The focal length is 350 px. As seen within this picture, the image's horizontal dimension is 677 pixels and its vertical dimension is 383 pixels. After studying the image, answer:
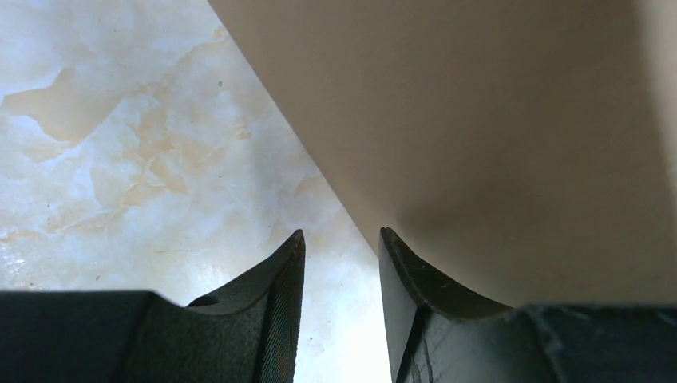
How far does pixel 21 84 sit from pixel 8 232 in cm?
6.5

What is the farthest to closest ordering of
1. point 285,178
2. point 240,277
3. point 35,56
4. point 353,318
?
point 353,318
point 285,178
point 35,56
point 240,277

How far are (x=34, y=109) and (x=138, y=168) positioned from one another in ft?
0.153

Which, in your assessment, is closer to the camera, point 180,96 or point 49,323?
point 49,323

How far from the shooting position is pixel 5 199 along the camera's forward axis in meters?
0.149

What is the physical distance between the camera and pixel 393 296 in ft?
0.332

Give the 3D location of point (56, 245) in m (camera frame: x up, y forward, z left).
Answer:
(-0.025, 0.159, 0.135)

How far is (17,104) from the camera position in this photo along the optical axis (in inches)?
5.80

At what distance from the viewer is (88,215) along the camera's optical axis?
0.163m

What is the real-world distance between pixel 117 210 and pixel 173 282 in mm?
47

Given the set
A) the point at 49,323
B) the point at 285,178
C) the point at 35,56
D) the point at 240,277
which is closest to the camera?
the point at 49,323

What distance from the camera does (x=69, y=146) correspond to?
0.157m

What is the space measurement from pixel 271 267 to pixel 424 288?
0.043m

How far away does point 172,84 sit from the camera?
0.565ft

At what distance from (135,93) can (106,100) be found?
0.013 m

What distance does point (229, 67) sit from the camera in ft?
0.601

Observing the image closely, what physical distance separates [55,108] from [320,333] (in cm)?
19.0

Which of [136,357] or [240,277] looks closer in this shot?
[136,357]

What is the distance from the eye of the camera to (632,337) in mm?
31

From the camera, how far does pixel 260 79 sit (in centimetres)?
18.7

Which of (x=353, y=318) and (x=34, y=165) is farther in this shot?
(x=353, y=318)

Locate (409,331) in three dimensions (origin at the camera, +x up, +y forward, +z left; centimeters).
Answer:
(-3.2, 7.9, -1.5)

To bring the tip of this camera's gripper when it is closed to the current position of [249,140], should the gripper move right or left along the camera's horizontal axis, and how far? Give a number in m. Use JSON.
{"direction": "left", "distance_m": 0.053}

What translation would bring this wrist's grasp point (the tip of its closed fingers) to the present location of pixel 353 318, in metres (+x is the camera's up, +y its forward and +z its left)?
(-0.069, 0.090, -0.006)

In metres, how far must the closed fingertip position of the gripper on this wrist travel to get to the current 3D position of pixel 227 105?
0.098

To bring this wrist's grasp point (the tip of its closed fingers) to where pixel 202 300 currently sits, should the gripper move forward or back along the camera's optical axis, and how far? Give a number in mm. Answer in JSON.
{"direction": "back", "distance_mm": 71}

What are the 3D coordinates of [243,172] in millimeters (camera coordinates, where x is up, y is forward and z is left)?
(11, 194, 56)
